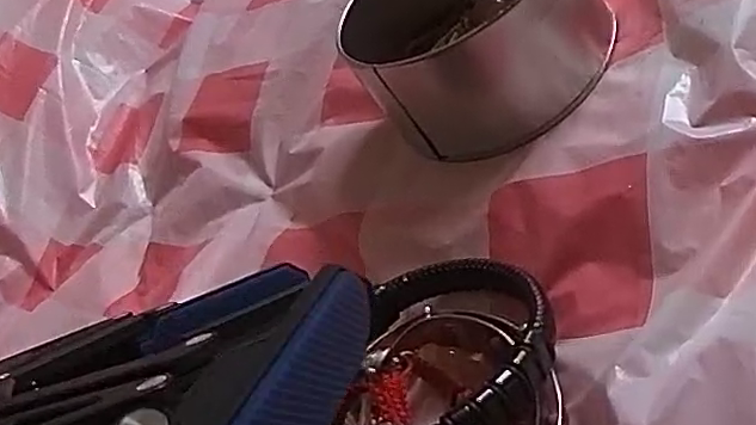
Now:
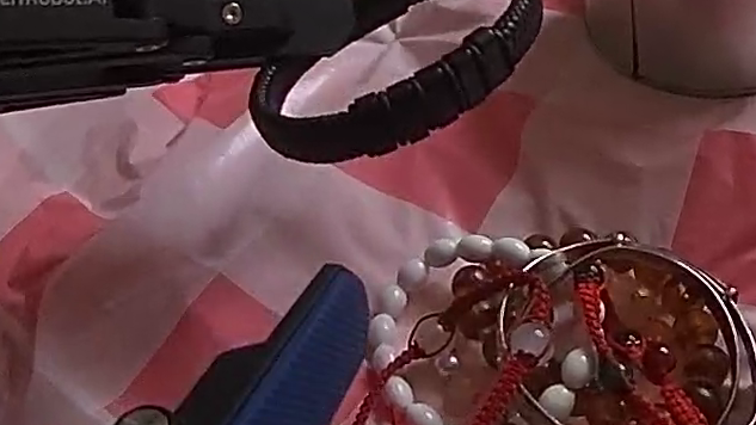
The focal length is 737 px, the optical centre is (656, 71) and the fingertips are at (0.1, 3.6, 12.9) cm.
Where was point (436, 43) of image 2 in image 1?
[294, 189]
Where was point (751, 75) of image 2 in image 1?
[533, 118]
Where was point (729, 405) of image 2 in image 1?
out of view
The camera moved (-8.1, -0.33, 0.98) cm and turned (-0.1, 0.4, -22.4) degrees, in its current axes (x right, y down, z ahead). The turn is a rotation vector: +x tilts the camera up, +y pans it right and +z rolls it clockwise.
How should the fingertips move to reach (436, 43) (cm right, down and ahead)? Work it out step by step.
Same point in image 1: (294, 189)
Lens distortion: too large to triangulate
Estimated depth ≈ 27.9 cm
Right of the camera ≈ -8.6 cm
Down from the camera ≈ -1.1 cm
Offset = (right, down, depth) - fingertips = (-8.6, -1.1, 27.9) - (0.1, 3.6, 12.9) = (-8.7, -4.7, 15.0) cm
Between the fingers? no
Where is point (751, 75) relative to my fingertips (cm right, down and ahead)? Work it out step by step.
Same point in image 1: (533, 118)
Lens distortion: small
With the camera's turn undone = (533, 118) rotated by (0.1, -0.4, 22.4) degrees = (519, 65)
Disparity in x = 519 - 751 = -232 px
Pixels from centre = 519 - 656 = -137 px
Depth = (focal length * move right - pixels from centre * move ahead) / disparity = (737 * (-8.1) - (-137) * 0.98) / (-232) = (-5969.7 - (-134.26)) / (-232) = -5835.44 / (-232) = 25.2 cm
Right of the camera = (x - centre x) * depth / focal length = (751 - 656) * 25.2 / 737 = 3.2 cm
Down from the camera = (y - centre y) * depth / focal length = (75 - 71) * 25.2 / 737 = 0.1 cm
Offset = (right, down, depth) - fingertips = (3.2, 0.1, 25.2) - (0.1, 3.6, 12.9) = (3.1, -3.5, 12.3) cm
Between the fingers? no
